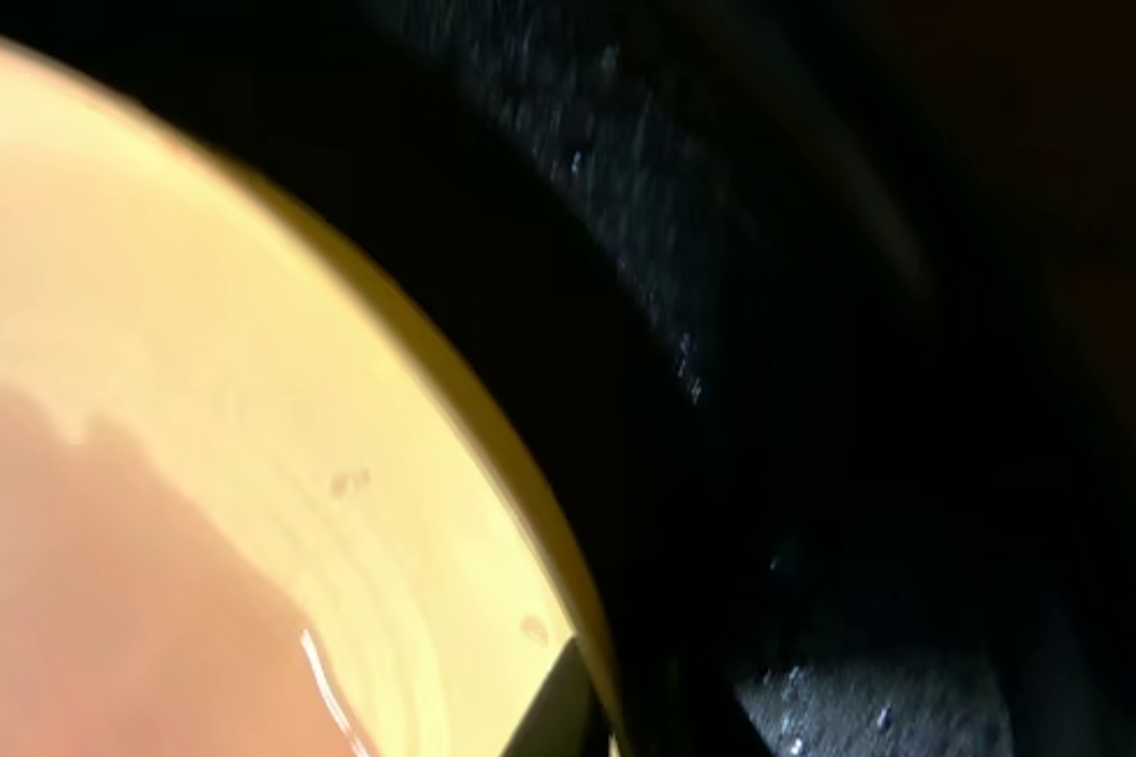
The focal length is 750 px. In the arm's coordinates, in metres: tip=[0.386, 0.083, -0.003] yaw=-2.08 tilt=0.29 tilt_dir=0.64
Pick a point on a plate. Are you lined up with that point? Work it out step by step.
Plate: pixel (163, 466)
Going straight down, the gripper lands at: (618, 678)
Error right in the image ~ -0.069 m
Error up in the image ~ 0.022 m
Image right, in the arm's axes = (cos(yaw), sin(yaw)) = (cos(-2.08), sin(-2.08)) = (-0.487, -0.873)
Image up, in the arm's axes = (-sin(yaw), cos(yaw)) = (0.873, -0.487)
Move = error right * image right + error up * image up = -0.069 * (-0.487, -0.873) + 0.022 * (0.873, -0.487) = (0.053, 0.050) m
Goal = tip + move = (0.386, 0.083) + (0.053, 0.050) = (0.439, 0.133) m
Length of the move = sqrt(0.053**2 + 0.050**2) = 0.073 m
Lined up (within 0.02 m)? 0.073 >= 0.02, so no
